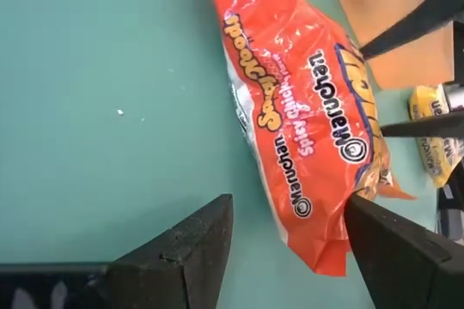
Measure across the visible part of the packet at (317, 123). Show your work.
Physical span ≈ 5.5 cm
Opposite edges: (251, 147), (374, 103)
Span in the image = √((374 - 251)² + (147 - 103)²) = 131 px
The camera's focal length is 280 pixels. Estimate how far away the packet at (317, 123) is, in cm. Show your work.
Distance from the camera = focal length · physical span / span in the image = 280 · 5.5 / 131 = 11.8 cm
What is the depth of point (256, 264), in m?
0.133
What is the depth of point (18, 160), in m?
0.075
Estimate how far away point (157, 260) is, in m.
0.058
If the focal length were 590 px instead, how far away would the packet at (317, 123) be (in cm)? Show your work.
Distance from the camera = focal length · physical span / span in the image = 590 · 5.5 / 131 = 24.8 cm
